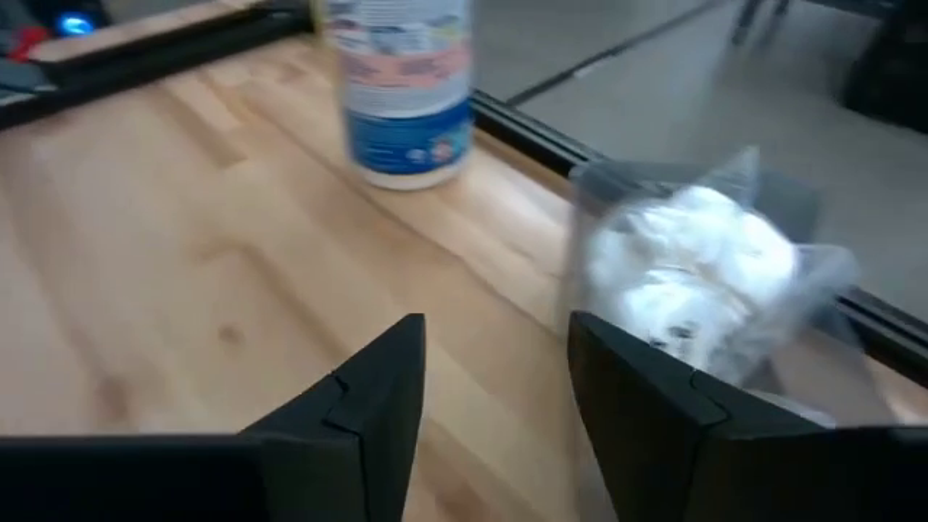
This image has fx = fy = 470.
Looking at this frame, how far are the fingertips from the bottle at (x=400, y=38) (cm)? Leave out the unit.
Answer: 24.7
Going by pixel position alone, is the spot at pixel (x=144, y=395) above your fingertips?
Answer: no
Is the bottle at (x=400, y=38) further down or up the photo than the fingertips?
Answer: up
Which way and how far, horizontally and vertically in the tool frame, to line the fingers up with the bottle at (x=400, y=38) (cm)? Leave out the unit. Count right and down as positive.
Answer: [-4.9, -8.0]
